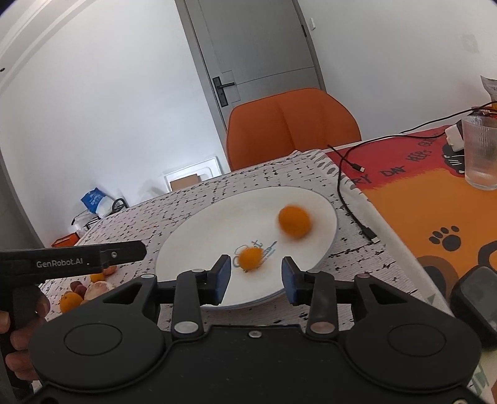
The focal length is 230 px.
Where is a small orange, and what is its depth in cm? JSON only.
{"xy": [294, 220], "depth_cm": 25.4}
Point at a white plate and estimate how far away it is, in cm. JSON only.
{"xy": [244, 219], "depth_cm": 31.7}
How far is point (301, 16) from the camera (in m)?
1.29
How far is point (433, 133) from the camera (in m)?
0.46
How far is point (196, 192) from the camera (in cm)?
51.8
